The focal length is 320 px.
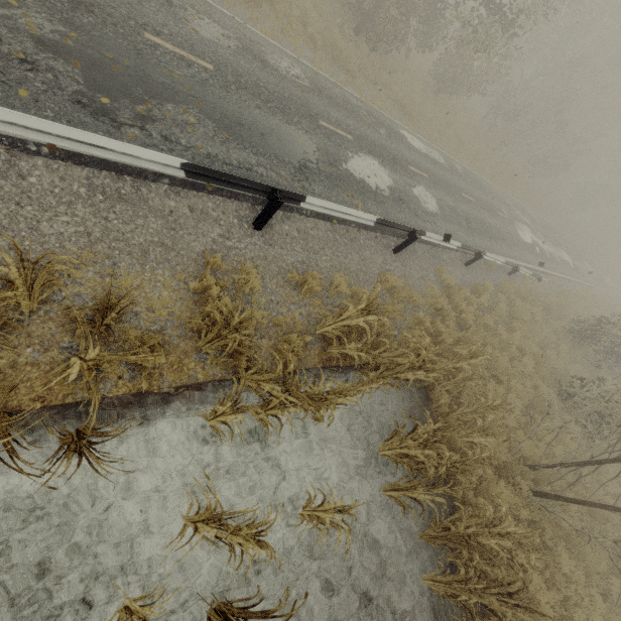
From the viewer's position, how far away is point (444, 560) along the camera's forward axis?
6.27 meters

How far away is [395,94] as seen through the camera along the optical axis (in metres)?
18.5

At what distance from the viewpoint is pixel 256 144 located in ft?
25.2

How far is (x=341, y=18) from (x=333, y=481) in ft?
71.2

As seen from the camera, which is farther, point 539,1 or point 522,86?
point 522,86

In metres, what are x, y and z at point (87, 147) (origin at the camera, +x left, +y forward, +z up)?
(3.04, 4.38, 2.21)

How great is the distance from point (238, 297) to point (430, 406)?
22.3 feet

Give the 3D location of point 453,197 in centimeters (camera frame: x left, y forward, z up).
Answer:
(-686, 1564, 545)

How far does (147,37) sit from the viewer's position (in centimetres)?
687

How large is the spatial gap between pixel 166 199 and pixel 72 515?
4755 mm

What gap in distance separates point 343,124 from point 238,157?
5.91 metres

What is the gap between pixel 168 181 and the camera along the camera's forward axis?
5.79m

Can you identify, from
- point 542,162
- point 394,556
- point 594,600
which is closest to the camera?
point 394,556

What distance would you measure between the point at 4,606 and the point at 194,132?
24.1 ft

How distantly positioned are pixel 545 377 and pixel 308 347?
11621 mm

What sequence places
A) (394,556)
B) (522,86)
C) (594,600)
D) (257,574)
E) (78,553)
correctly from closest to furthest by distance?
(78,553) < (257,574) < (394,556) < (594,600) < (522,86)

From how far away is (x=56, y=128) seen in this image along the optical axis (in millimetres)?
4024

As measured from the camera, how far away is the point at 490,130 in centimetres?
2966

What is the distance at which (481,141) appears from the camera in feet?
93.0

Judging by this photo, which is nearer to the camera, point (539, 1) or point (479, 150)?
point (539, 1)

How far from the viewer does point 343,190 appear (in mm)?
9361
